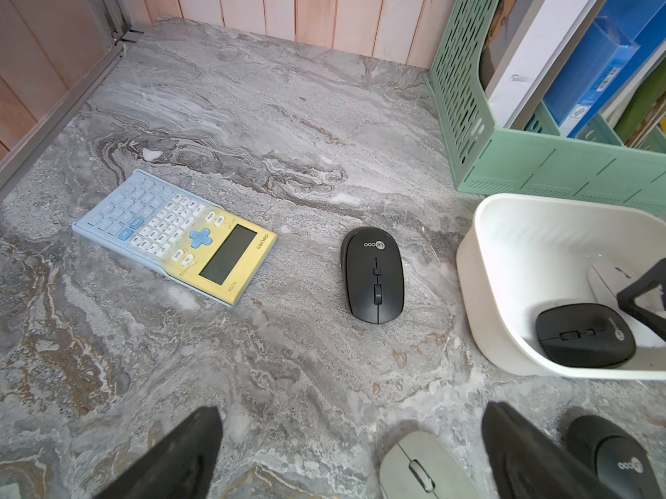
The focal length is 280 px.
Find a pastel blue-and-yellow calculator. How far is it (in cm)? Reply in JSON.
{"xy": [175, 235], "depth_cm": 25.7}
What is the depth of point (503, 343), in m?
0.223
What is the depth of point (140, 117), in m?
0.344
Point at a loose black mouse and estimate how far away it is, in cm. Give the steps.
Location: (371, 275)
Edges: (364, 226), (382, 323)
Apparent size = √((382 − 364)² + (323 − 226)²) = 99 px
Physical size ≈ 8.9 cm
Distance = focal length × physical size / apparent size = 280 × 8.9 / 99 = 25.2 cm
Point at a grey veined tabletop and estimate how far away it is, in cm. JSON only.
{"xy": [262, 346], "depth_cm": 23.9}
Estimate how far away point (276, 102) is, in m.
0.398
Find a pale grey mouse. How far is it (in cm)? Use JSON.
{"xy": [426, 470], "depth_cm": 19.2}
